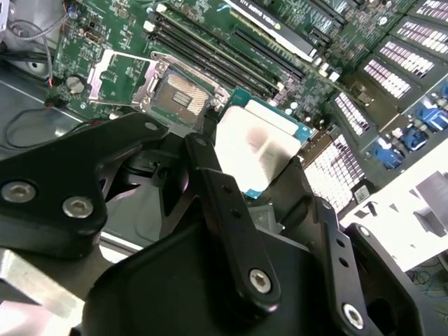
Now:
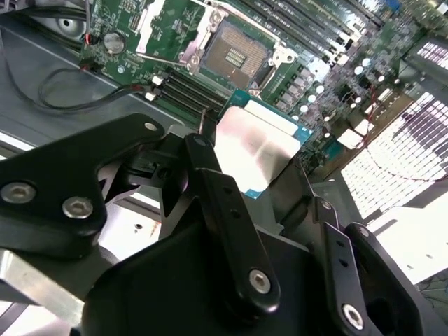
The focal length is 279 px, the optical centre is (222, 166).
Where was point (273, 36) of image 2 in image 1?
[212, 82]
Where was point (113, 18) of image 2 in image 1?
[73, 64]
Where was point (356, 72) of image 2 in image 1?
[287, 113]
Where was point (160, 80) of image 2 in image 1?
[116, 116]
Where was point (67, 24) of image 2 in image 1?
[35, 66]
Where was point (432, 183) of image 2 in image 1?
hidden
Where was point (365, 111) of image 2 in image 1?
hidden
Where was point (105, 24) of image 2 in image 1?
[67, 69]
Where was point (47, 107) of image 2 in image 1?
[11, 147]
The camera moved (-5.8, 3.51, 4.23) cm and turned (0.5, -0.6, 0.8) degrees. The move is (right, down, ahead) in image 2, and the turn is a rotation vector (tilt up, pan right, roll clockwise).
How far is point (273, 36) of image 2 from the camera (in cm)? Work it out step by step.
In image 1: (212, 82)
Lens distortion: small
With the camera's turn undone = (212, 82) rotated by (-0.5, 0.6, -0.8) degrees = (214, 85)
Parallax in x = 214 − 273 = -59 px
Pixels from centre = 214 − 222 = -8 px
Depth = (focal length × move right − pixels from centre × move ahead) / parallax = (279 × (-5.8) − (-8) × 4.23) / (-59) = (-1618.2 − (-33.84)) / (-59) = -1584.36 / (-59) = 26.9 cm
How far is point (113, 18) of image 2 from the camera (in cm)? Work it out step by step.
In image 1: (73, 64)
Lens distortion: small
With the camera's turn undone = (73, 64) rotated by (-0.5, 0.6, -0.8) degrees = (76, 69)
Parallax in y = 69 − 18 = 51 px
Pixels from centre = 69 − 166 = -97 px
Depth = (focal length × move down − pixels from centre × move ahead) / parallax = (279 × 3.51 − (-97) × 4.23) / 51 = (979.29 − (-410.31)) / 51 = 1389.6 / 51 = 27.2 cm
